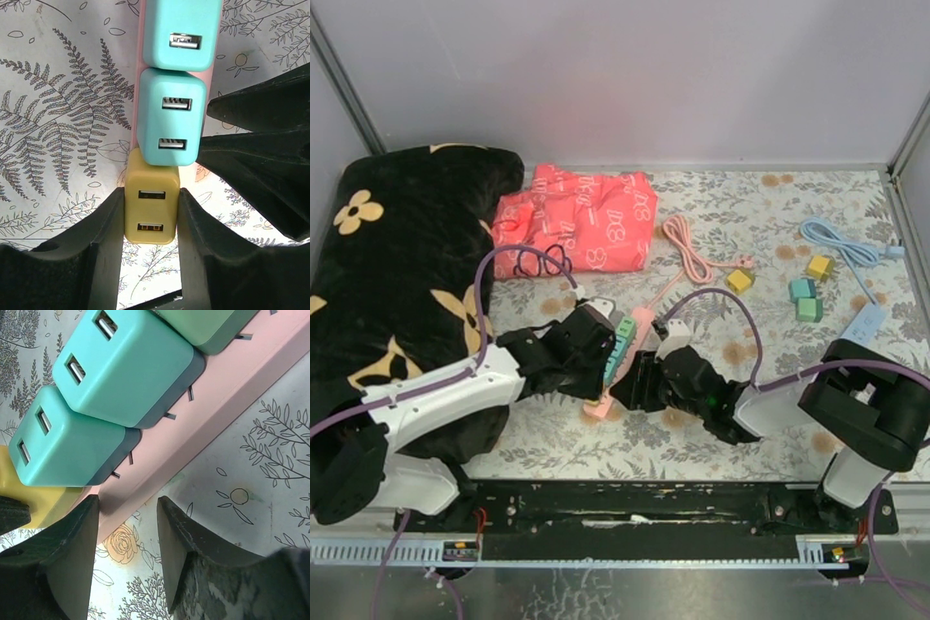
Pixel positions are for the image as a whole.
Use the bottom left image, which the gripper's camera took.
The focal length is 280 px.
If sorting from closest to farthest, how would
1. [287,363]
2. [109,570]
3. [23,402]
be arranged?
1. [287,363]
2. [109,570]
3. [23,402]

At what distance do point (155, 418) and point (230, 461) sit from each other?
0.045 m

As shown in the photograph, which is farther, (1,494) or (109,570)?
(109,570)

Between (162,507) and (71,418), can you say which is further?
(162,507)

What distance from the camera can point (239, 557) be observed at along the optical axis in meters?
0.073

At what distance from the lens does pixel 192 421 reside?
0.397ft

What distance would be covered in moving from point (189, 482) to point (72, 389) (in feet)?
0.269

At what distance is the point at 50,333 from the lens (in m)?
0.224

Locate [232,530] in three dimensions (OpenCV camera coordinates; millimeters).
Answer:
(37, 32, 138)

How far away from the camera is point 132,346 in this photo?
8.5 centimetres

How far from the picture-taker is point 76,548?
0.278 ft

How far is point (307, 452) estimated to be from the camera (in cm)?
12.3

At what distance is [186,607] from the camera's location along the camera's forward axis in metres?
0.075

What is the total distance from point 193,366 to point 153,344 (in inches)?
1.01

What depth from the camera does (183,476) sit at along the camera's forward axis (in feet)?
0.505

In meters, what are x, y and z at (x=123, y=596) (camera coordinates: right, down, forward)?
(-0.020, 0.083, 0.174)

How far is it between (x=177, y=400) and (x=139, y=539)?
0.289 ft
